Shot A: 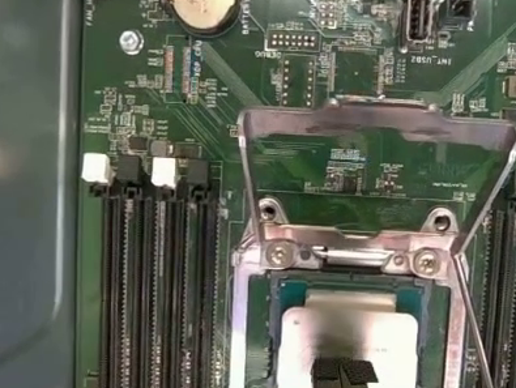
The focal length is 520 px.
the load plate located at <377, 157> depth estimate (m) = 0.164
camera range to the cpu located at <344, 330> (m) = 0.162
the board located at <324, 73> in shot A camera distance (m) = 0.163
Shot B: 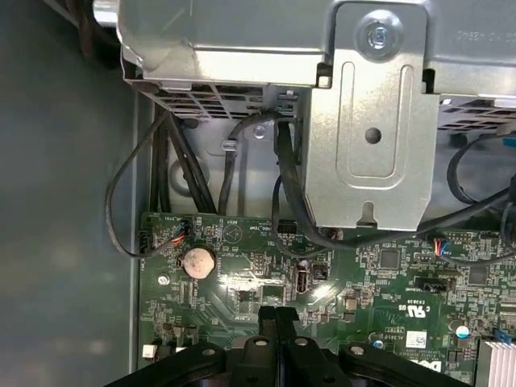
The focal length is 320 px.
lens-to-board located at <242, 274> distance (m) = 0.211
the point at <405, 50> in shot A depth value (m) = 0.159
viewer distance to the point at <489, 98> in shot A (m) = 0.158
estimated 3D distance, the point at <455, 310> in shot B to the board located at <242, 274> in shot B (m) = 0.143
